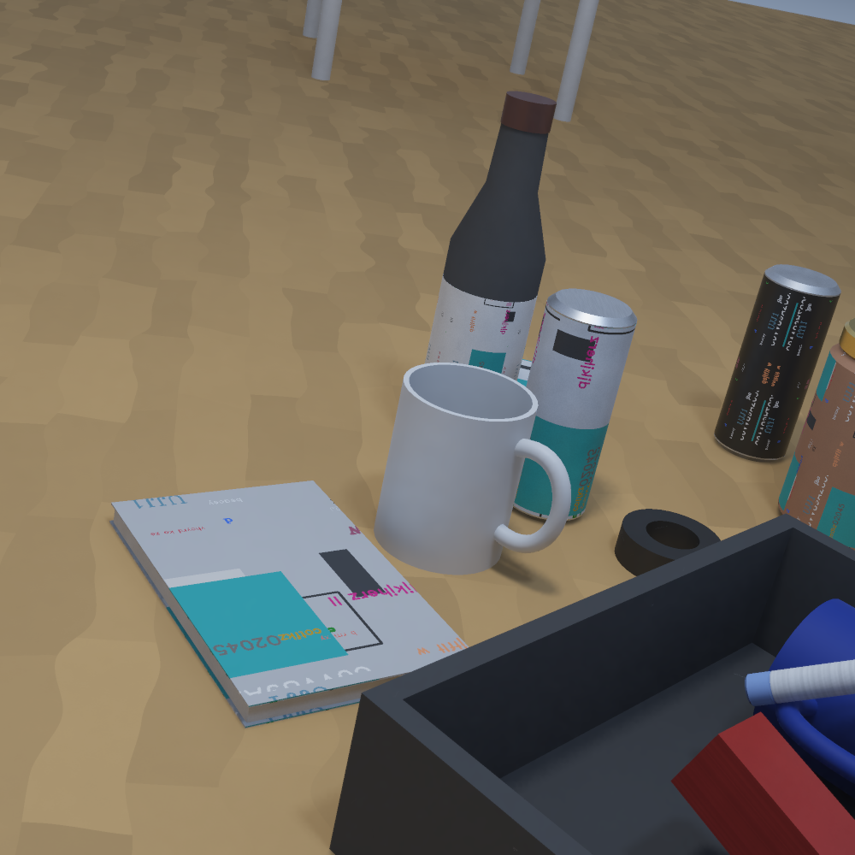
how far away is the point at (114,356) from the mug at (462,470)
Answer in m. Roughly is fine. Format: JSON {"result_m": 0.31}
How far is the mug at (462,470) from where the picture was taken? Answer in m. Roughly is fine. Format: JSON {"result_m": 0.67}
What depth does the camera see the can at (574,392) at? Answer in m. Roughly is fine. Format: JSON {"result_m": 0.73}
